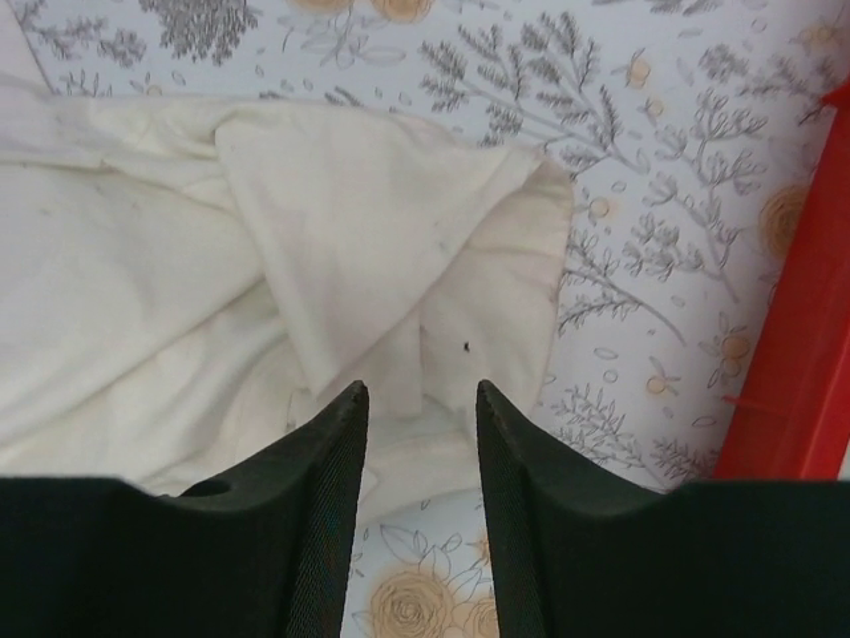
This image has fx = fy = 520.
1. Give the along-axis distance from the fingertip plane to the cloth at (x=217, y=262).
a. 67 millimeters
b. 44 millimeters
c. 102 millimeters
c
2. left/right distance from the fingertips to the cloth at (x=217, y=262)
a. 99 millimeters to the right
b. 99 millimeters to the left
b
